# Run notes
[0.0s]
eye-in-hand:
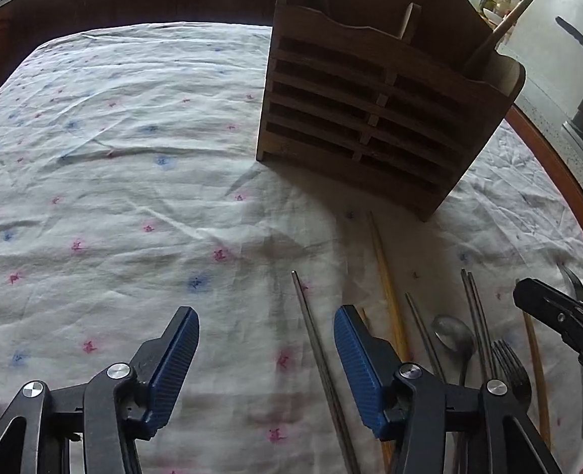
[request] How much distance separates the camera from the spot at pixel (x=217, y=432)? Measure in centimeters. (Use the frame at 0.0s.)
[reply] 11.7 centimeters.
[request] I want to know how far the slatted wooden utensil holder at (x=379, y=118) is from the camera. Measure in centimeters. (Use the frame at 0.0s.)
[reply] 17.4 centimeters.
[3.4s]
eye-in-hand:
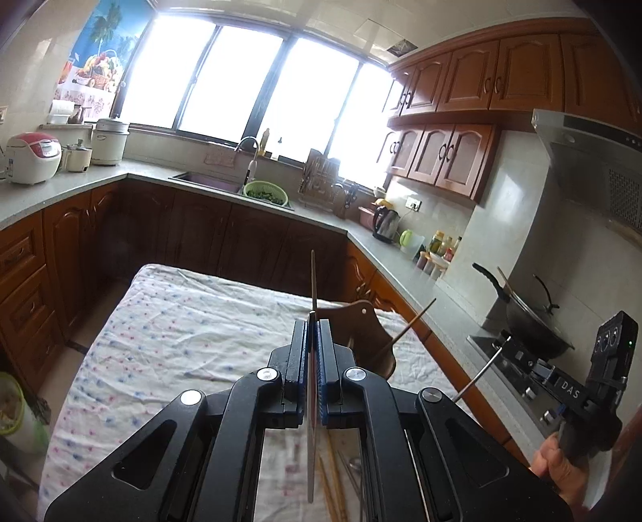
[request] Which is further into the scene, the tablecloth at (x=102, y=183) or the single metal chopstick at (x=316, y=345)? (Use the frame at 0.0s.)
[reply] The tablecloth.
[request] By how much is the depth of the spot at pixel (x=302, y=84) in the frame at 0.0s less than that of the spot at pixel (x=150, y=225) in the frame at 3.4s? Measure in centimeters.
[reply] 109.5 centimeters.
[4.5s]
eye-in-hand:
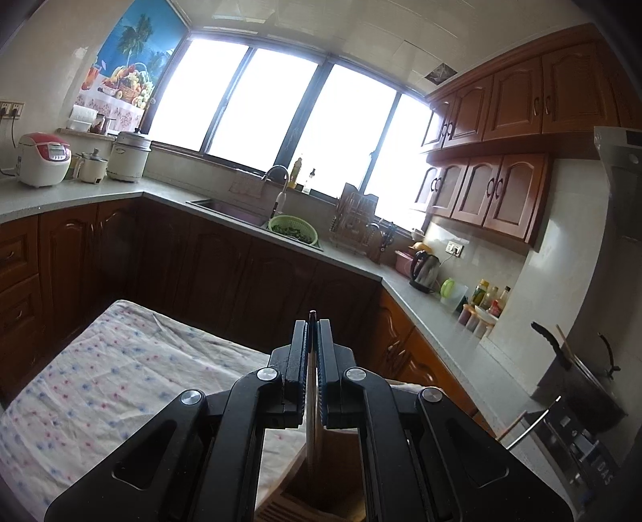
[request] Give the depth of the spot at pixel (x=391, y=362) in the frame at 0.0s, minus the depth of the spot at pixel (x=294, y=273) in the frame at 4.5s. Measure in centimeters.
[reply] -119.6 centimeters.
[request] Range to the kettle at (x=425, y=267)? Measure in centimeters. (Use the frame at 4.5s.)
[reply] 136.0 centimeters.
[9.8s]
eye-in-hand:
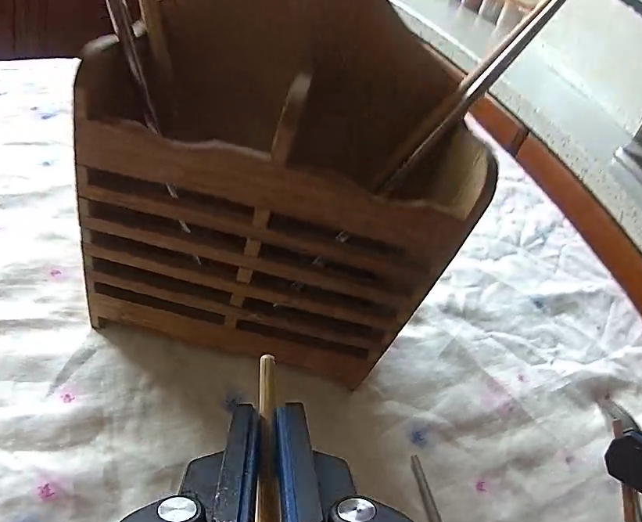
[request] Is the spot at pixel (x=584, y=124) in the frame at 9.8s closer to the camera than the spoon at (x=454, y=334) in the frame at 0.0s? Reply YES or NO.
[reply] NO.
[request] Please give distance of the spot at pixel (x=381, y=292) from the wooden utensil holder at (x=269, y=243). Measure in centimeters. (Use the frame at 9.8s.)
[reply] 5.0 centimeters.
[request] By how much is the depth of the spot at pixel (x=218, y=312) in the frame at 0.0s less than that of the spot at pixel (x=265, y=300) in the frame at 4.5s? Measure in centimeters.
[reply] 117.2 centimeters.
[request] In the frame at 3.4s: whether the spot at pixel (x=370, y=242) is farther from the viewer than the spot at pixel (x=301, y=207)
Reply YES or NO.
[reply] NO.
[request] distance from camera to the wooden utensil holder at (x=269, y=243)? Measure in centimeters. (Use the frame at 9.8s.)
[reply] 17.8 centimeters.
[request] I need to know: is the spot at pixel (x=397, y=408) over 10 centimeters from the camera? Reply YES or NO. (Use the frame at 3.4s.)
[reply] NO.
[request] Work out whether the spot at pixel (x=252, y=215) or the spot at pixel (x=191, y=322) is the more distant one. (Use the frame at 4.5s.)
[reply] The spot at pixel (x=252, y=215).
